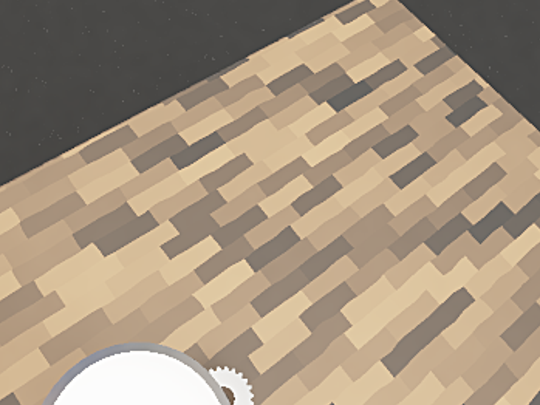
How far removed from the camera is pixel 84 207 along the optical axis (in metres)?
0.351

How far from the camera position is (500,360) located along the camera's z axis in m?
0.372

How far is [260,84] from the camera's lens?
16.54 inches

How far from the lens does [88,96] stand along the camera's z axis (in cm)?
124.5

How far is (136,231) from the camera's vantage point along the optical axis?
13.89 inches

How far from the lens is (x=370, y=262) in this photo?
0.380 m

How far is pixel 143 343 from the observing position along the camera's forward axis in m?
0.210

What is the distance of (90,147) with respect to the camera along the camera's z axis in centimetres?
36.9

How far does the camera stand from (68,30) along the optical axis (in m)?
1.307
